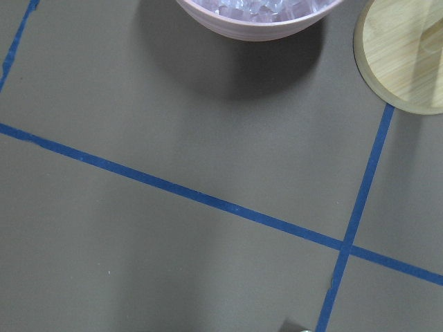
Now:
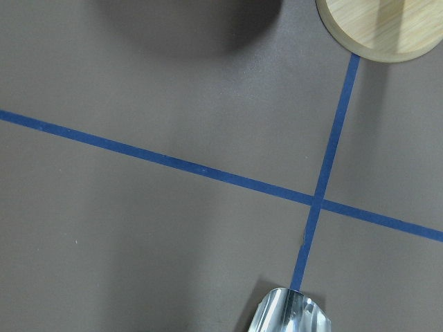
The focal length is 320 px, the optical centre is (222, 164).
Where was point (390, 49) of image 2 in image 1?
[425, 102]
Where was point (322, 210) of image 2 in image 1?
[350, 256]
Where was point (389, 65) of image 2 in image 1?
[422, 117]
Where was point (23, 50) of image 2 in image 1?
[70, 82]
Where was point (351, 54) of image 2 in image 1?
[386, 104]
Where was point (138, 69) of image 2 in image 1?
[178, 107]
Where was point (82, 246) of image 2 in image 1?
[115, 276]
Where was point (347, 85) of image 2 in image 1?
[381, 134]
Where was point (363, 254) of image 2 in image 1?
[389, 303]
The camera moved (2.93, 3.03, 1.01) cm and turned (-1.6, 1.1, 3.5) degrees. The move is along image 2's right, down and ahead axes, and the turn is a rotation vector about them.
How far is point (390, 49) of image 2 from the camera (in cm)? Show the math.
Same point in image 1: (425, 102)
Lens distortion: small
Without the rotation = (425, 102) rotated by (1.6, -1.1, -3.5) degrees = (413, 81)
Parallax in y = 81 - 49 = 32 px
Pixels from centre = 81 - 164 = -83 px
Depth = (focal length * move down - pixels from centre * move ahead) / parallax = (320 * 3.03 - (-83) * 1.01) / 32 = (969.6 - (-83.83)) / 32 = 1053.43 / 32 = 32.9 cm
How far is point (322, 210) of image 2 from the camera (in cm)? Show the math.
Same point in image 1: (350, 256)
Lens distortion: small
Without the rotation = (350, 256) rotated by (1.6, -1.1, -3.5) degrees = (347, 238)
Parallax in y = 238 - 210 = 28 px
Pixels from centre = 238 - 164 = 74 px
Depth = (focal length * move down - pixels from centre * move ahead) / parallax = (320 * 3.03 - 74 * 1.01) / 28 = (969.6 - 74.74) / 28 = 894.86 / 28 = 32.0 cm
